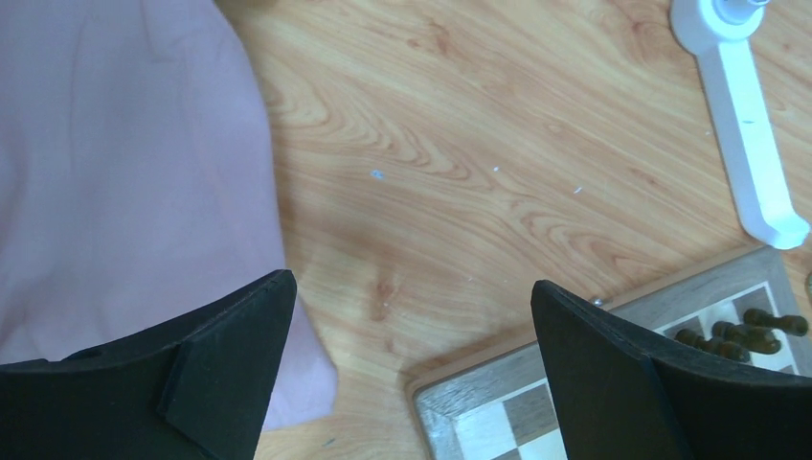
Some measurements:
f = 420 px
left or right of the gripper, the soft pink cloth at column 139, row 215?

Left

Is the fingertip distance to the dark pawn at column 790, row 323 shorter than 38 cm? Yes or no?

Yes

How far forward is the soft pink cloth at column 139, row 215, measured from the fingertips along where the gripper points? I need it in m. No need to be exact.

0.04 m

